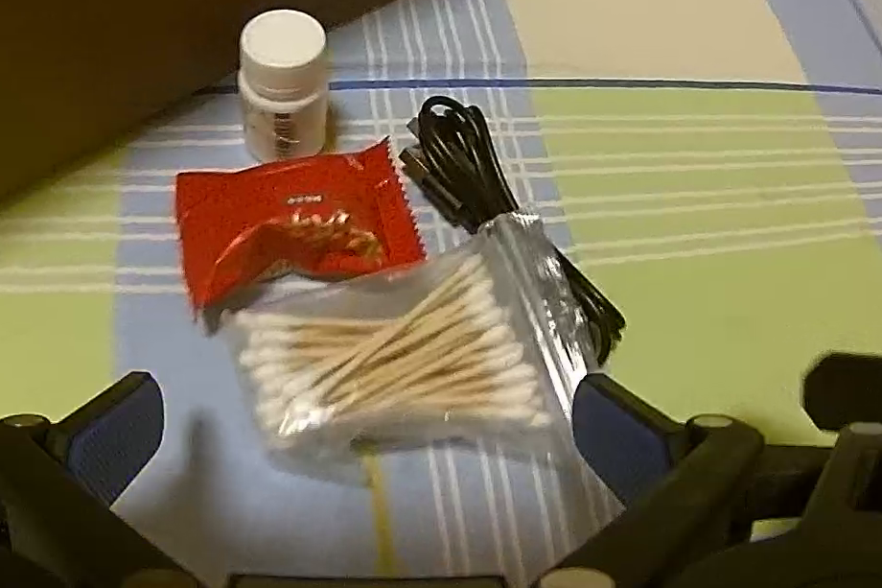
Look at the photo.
Q1. The red packet: how wide, in millimeters? No need to be exact. Tell me briefly.
A1. Maybe 32 millimetres.

Q2. How long is the red packet, as best you can tell, in millimeters? No need to be exact. Answer in a sentence.
A2. My estimate is 65 millimetres.

Q3. From where this photo was taken, how far away is the white pill bottle, in millimeters? No need to be exact. Tell me briefly.
A3. Depth: 199 millimetres.

